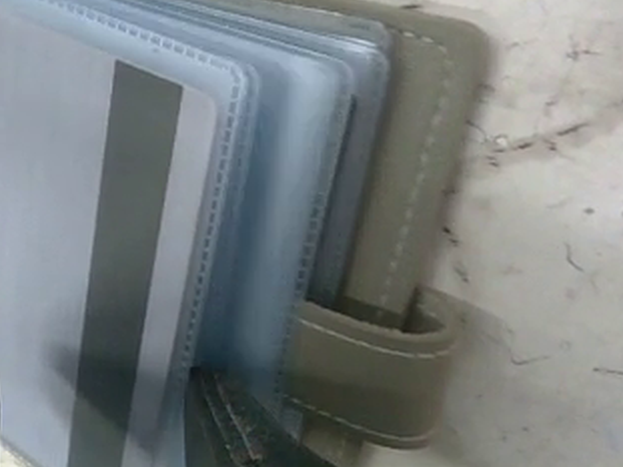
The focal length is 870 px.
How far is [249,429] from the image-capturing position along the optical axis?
0.11 m

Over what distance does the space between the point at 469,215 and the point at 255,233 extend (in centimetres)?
3.3

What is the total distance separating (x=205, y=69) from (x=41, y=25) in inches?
1.26

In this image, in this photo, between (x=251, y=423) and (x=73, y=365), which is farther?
(x=73, y=365)

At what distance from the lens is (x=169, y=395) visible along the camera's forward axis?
0.472ft

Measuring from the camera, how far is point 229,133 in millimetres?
123

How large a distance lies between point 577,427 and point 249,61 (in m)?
0.08

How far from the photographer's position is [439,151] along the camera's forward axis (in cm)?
13.7

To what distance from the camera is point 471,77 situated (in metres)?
0.13

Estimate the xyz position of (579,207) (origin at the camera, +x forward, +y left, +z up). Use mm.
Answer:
(133, -37, 3)

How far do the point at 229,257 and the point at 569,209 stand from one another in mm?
49

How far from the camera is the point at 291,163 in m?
0.13

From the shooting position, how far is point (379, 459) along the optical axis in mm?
160

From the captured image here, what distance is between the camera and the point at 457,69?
0.435 feet

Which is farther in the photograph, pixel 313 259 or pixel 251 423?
pixel 313 259

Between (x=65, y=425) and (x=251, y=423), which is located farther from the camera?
(x=65, y=425)

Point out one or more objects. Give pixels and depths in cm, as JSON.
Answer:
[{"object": "tab clasp", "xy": [369, 371], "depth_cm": 14.3}]

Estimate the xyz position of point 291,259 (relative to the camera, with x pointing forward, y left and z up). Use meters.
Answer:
(0.136, 0.004, -0.004)
